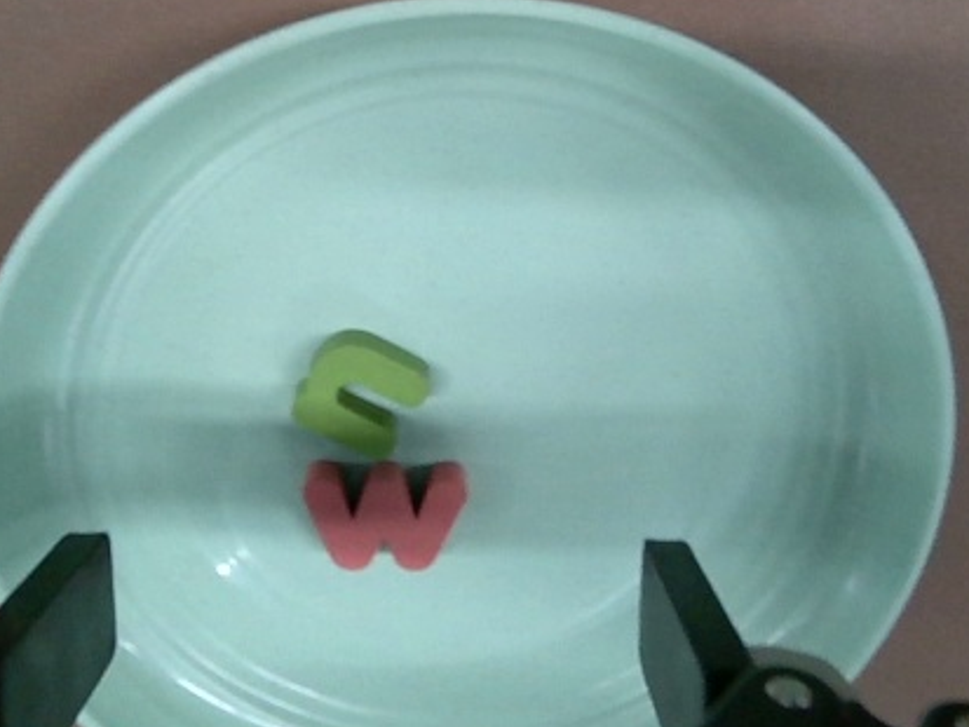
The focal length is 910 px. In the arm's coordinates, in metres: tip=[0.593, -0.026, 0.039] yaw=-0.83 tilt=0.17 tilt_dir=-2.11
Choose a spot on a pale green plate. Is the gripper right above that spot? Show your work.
Pale green plate: at (660, 291)
Spot straight below the gripper: (385, 464)
Offset right in the image ≈ 0.060 m
Offset up in the image ≈ 0.036 m
Image right, in the arm's axes = (cos(yaw), sin(yaw)) = (cos(-0.83), sin(-0.83)) = (0.675, -0.738)
Image up, in the arm's axes = (-sin(yaw), cos(yaw)) = (0.738, 0.675)
Move = offset right · image right + offset up · image up = 0.060 · (0.675, -0.738) + 0.036 · (0.738, 0.675) = (0.067, -0.020) m
Target = tip + move = (0.593, -0.026) + (0.067, -0.020) = (0.660, -0.046) m
Distance to move = √(0.067² + (-0.020)²) = 0.070 m
Lined up (within 0.02 m)? 0.070 ≥ 0.02, so no
